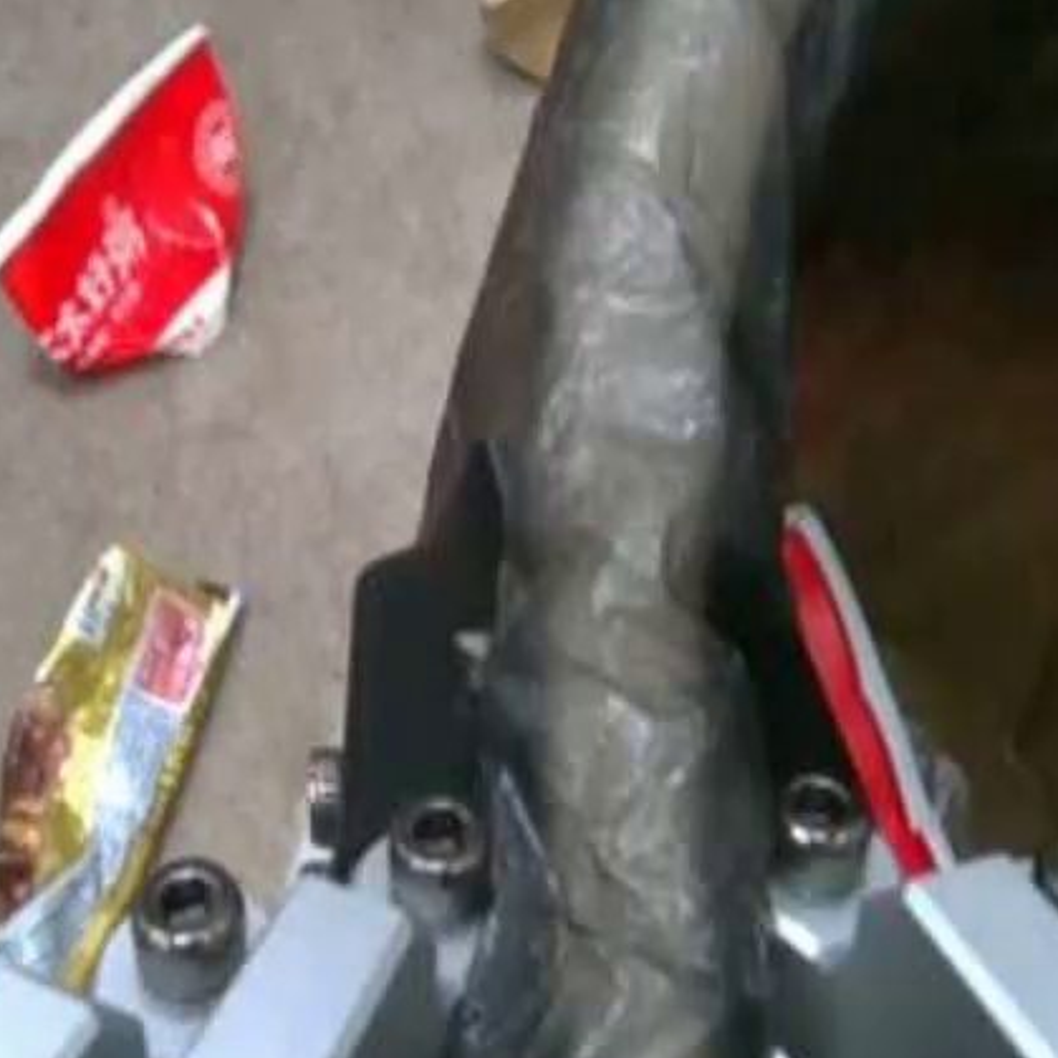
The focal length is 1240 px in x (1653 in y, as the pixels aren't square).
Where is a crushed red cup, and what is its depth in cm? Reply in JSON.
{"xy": [112, 258], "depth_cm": 63.5}
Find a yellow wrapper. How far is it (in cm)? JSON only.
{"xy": [104, 733], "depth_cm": 51.4}
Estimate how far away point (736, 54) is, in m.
0.134
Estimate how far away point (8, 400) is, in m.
0.636
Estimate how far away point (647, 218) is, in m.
0.128
